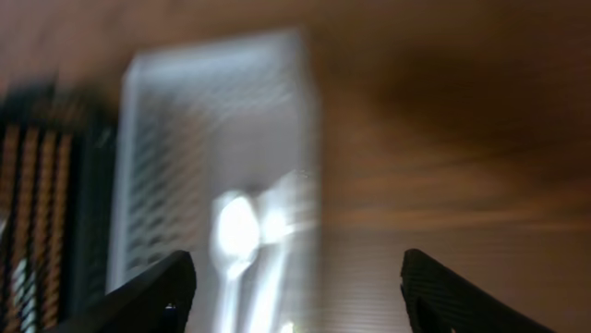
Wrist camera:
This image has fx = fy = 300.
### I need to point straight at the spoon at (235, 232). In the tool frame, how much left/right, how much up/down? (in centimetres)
left: 5.2, then down: 9.4

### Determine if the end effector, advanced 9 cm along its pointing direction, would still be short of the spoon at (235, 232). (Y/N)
Y

